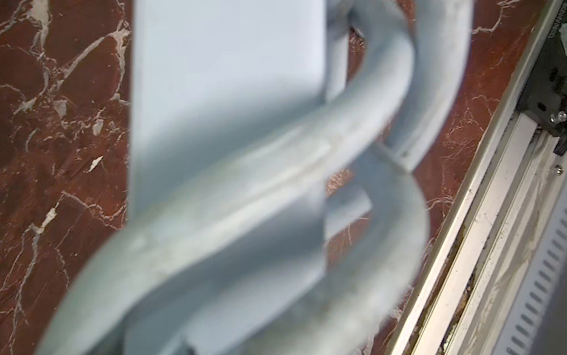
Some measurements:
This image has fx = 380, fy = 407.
In this photo, of the surface at x=47, y=140 and the surface at x=547, y=325, the more distant one is the surface at x=547, y=325.
Seen from the camera, the surface at x=542, y=23 lies at a depth of 17.3 in.
Of the surface at x=508, y=278 and the surface at x=92, y=155, the one nearer the lens is the surface at x=92, y=155.
In this image, the depth of the surface at x=453, y=333 is roughly 15.8 in.
The distance between the lens and the surface at x=44, y=112 is 10.7 in.
